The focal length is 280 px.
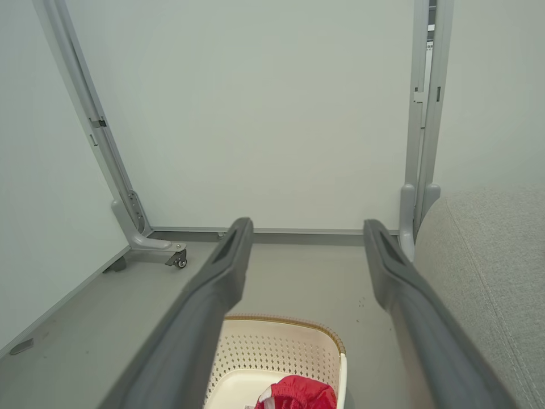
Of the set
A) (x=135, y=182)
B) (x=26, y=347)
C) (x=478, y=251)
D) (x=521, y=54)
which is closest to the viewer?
(x=478, y=251)

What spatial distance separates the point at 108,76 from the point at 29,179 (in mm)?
381

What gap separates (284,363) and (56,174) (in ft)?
2.50

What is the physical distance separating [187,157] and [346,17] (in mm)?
617

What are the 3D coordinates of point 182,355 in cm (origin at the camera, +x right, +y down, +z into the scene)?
(-2.0, 3.3, 6.3)

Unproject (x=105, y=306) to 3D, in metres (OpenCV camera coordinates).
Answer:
(-0.504, 0.310, 0.879)

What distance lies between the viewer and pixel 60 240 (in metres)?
0.80

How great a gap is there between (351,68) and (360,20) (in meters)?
0.11

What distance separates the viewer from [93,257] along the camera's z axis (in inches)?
35.00

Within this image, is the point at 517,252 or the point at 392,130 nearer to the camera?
the point at 517,252

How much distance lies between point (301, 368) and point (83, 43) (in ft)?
3.50

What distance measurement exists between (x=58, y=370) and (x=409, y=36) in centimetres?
116.5

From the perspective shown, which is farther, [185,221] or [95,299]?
[185,221]

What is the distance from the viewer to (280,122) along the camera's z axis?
0.80 m

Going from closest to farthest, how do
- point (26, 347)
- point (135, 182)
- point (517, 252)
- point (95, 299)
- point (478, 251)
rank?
point (517, 252) < point (478, 251) < point (26, 347) < point (95, 299) < point (135, 182)

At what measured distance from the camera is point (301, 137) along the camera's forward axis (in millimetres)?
803

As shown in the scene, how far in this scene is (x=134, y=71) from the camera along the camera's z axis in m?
0.85

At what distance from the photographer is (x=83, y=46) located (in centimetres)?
86.1

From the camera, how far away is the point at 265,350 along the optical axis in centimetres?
56.3

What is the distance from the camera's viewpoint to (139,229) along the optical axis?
1101 millimetres

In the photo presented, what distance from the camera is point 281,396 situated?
44.0 cm

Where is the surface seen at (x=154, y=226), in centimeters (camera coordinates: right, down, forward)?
(-45.8, 8.8, 112.5)
